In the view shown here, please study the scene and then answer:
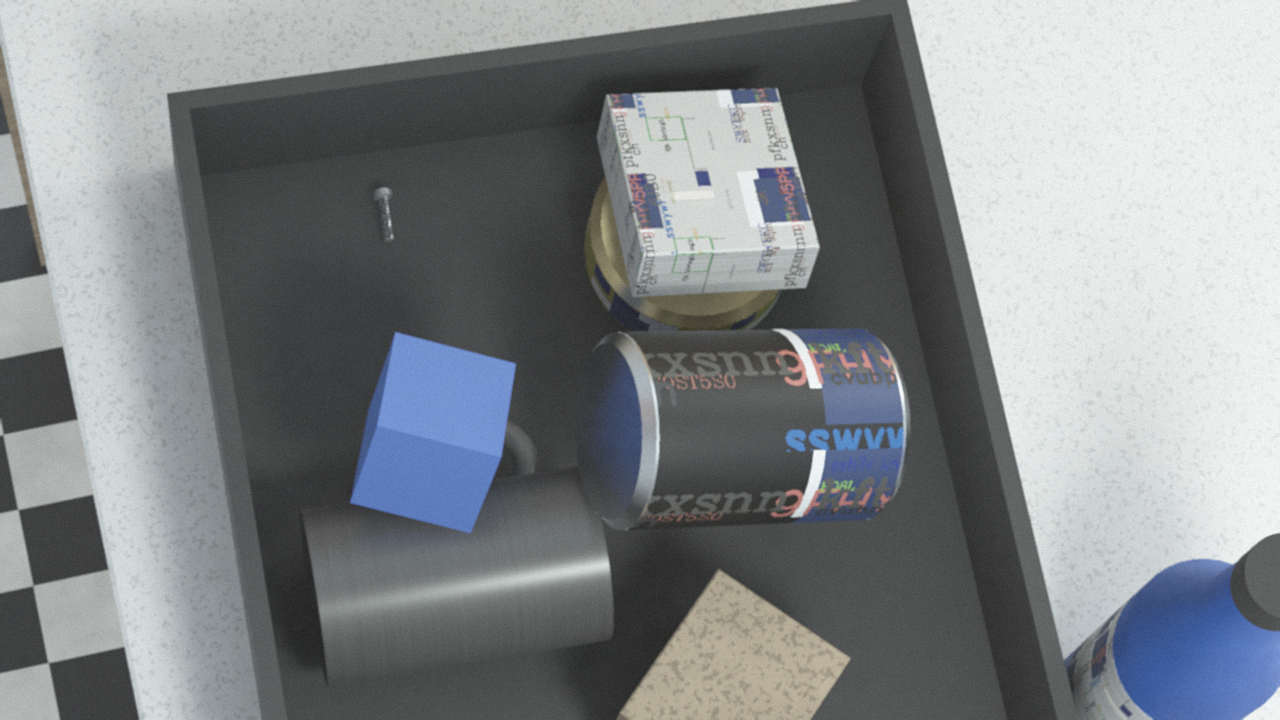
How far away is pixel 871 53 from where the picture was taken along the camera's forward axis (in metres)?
1.273

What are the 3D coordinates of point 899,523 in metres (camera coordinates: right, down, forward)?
(0.106, 0.067, 1.245)

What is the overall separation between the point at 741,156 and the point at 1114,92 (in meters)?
0.200

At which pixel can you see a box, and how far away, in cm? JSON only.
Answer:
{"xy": [706, 192], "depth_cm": 119.8}

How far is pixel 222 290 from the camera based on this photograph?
4.087 ft

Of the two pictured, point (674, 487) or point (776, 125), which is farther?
point (776, 125)

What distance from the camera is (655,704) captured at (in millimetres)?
1136

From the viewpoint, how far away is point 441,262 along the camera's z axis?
1259mm

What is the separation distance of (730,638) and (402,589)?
12.4 cm

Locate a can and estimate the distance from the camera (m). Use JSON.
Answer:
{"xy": [740, 427], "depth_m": 1.120}

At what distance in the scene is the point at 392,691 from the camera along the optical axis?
3.942ft

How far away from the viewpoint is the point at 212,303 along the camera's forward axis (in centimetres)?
116.8

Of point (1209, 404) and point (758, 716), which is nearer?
point (758, 716)

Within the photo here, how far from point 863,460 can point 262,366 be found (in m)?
0.257

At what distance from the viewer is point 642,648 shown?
1217 mm

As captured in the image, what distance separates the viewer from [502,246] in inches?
49.78

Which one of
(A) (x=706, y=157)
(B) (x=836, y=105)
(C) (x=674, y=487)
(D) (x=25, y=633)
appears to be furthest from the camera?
(D) (x=25, y=633)

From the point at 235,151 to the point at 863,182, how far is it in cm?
26.4

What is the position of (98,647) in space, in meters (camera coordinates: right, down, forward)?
(-0.352, 0.187, 1.988)
